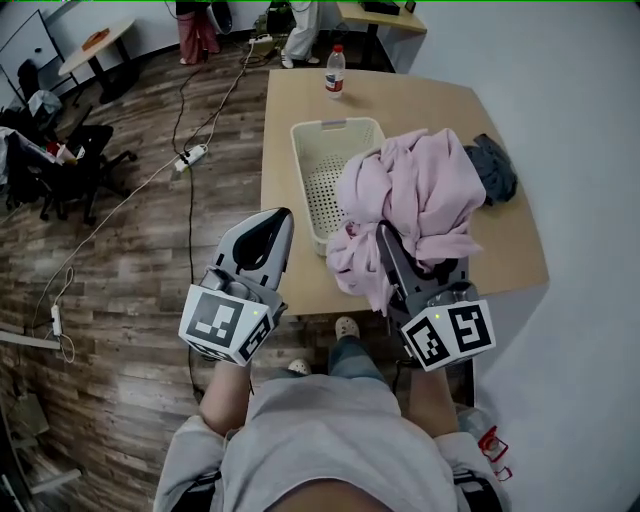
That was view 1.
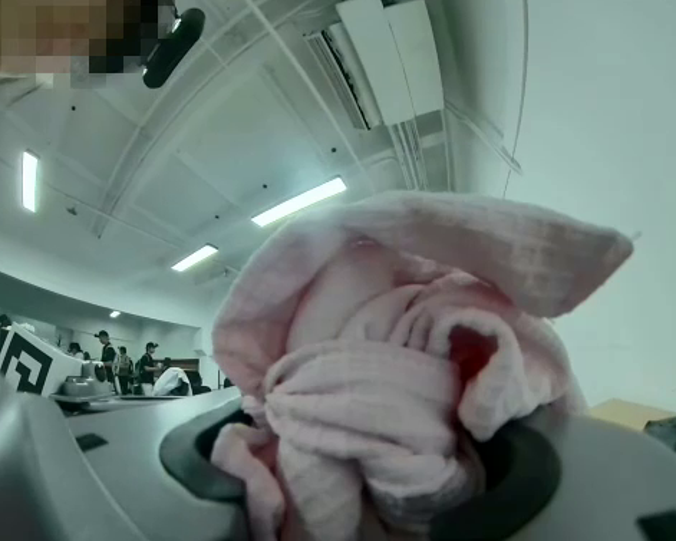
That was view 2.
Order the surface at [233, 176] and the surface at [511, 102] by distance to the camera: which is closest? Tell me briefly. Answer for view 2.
The closer one is the surface at [511, 102].
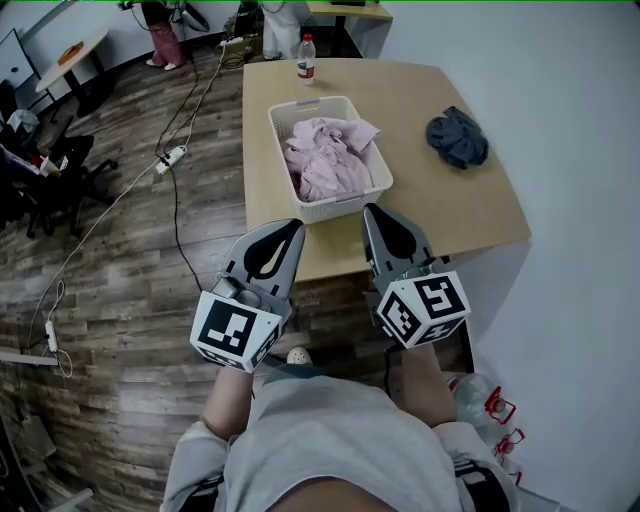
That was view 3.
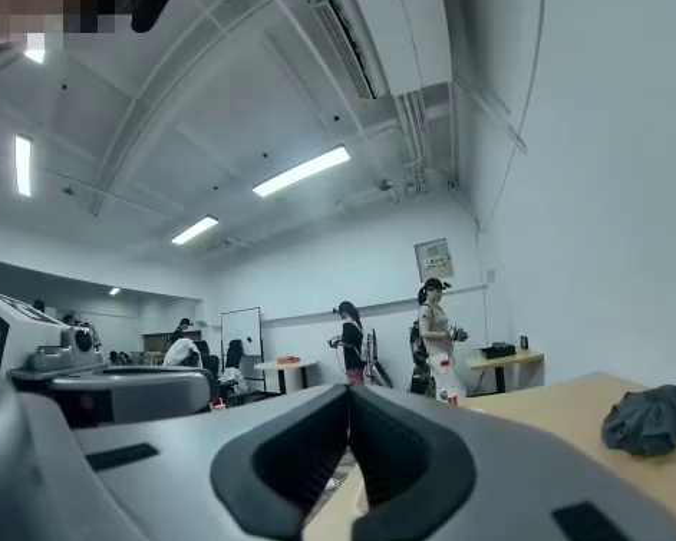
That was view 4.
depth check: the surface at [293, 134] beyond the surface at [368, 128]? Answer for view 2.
yes
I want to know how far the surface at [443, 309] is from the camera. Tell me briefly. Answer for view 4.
2.72 m from the camera.
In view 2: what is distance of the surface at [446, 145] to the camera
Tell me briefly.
That's 2.01 m.
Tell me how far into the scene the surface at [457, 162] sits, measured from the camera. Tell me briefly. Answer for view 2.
I'd estimate 2.21 m.
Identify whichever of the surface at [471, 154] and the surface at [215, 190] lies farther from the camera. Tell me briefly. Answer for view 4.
The farther one is the surface at [215, 190].
